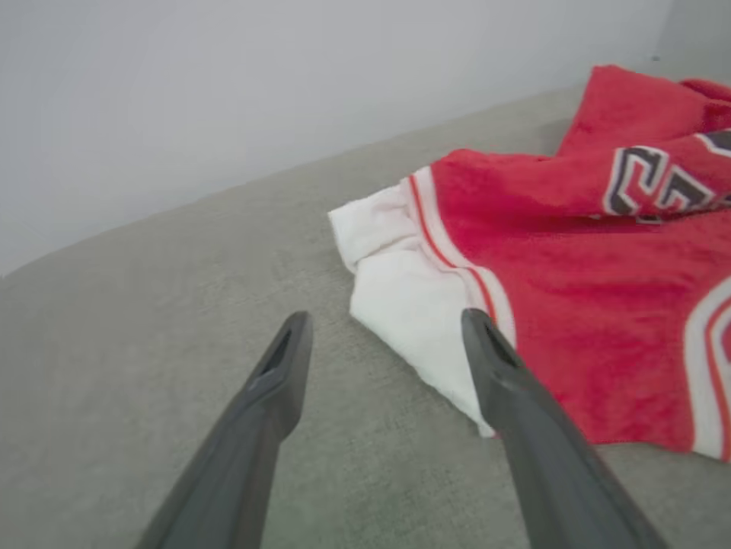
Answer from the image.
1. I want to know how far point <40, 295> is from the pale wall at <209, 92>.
Looks like 26 cm.
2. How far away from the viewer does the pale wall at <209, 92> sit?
42 cm from the camera.
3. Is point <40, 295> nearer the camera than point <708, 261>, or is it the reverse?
I'd say point <708, 261>.
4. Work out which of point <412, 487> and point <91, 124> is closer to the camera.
Point <412, 487> is the nearer one.
